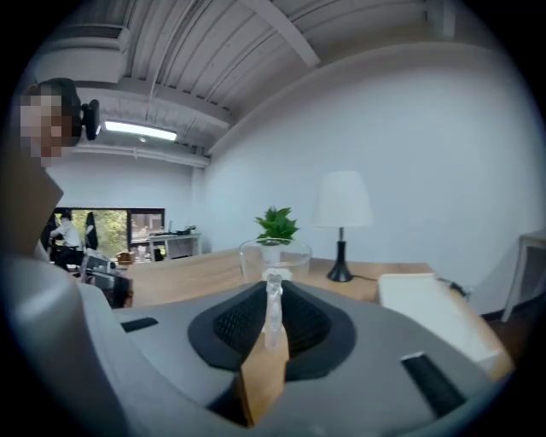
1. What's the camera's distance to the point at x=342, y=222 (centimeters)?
Around 33.2 centimeters.
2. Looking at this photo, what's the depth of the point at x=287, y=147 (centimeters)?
Looks like 134.5 centimeters.
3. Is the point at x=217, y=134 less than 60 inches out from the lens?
no
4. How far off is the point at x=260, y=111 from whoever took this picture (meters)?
It's about 1.620 meters away.
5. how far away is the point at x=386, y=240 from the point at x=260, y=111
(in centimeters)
Close to 221.1 centimeters.
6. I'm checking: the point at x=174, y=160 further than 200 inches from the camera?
no
